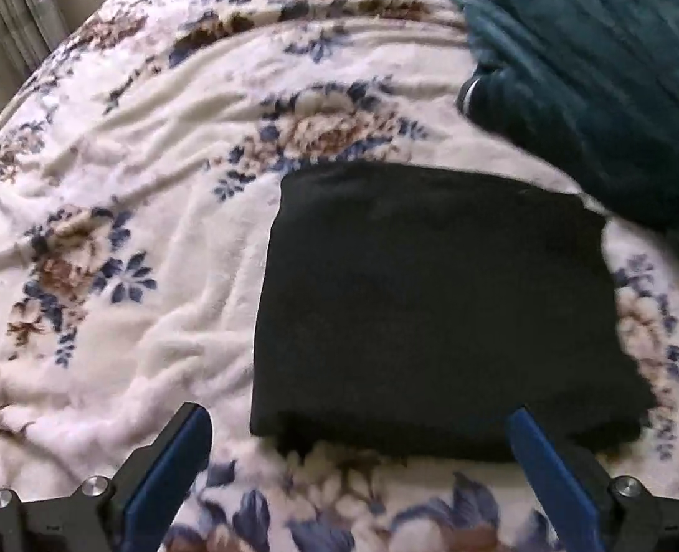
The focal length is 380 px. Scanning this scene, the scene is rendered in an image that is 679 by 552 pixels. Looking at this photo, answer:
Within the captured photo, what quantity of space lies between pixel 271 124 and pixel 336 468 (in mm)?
355

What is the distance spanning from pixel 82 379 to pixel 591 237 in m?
0.480

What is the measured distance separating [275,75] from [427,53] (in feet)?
0.697

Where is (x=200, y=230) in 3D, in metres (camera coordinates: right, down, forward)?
(-0.130, -0.043, 0.342)

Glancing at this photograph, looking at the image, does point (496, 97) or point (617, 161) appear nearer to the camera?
point (617, 161)

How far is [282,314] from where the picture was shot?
25.9cm

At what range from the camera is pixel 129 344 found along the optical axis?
288 mm

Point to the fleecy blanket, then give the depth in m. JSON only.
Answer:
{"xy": [107, 222], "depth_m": 0.347}

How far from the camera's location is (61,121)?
1.500ft

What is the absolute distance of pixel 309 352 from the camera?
0.804 ft

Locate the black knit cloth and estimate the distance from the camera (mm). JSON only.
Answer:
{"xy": [437, 309], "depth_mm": 267}

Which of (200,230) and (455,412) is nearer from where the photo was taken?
(455,412)

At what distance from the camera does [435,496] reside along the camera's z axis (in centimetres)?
23.3

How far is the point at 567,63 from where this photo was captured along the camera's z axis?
0.356 m

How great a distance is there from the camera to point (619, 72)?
0.311 m

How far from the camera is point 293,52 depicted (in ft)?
1.552

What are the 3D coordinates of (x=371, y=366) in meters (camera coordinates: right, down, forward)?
(0.021, 0.058, 0.243)

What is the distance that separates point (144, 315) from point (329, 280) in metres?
0.167

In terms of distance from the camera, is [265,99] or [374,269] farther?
[265,99]
